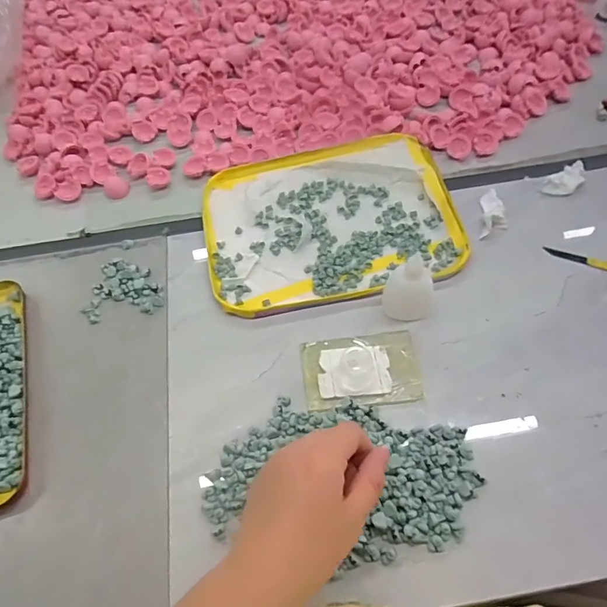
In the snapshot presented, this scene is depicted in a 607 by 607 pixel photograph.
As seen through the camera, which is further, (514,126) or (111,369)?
(514,126)

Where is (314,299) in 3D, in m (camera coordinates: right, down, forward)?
(0.011, -0.004, 0.482)

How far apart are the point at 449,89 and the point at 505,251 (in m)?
0.262

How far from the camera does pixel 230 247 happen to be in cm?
52.2

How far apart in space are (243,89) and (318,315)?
0.373 metres

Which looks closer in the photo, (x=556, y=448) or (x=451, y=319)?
(x=556, y=448)

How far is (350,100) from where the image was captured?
626mm

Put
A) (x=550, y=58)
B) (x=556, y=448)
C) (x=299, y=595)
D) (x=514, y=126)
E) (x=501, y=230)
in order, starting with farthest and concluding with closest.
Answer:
(x=550, y=58) → (x=514, y=126) → (x=501, y=230) → (x=556, y=448) → (x=299, y=595)

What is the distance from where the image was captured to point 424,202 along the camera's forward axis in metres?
0.532

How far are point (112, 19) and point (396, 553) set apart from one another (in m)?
0.853

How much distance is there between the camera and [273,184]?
559 millimetres

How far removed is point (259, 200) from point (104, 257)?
18.8 centimetres

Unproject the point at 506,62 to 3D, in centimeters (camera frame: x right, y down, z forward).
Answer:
(28.0, -33.2, 64.1)

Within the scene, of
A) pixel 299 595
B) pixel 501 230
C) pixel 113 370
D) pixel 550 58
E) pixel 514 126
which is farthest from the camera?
pixel 550 58

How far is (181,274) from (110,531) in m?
0.256

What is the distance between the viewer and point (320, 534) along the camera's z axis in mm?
264

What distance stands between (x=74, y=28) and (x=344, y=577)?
0.855m

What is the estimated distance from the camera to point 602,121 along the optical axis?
605 millimetres

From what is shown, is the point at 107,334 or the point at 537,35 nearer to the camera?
the point at 107,334

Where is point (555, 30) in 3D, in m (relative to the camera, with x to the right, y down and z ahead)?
(0.365, -0.395, 0.674)

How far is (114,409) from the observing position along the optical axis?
437 millimetres

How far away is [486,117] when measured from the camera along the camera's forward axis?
58.7 centimetres

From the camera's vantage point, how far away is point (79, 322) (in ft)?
1.590
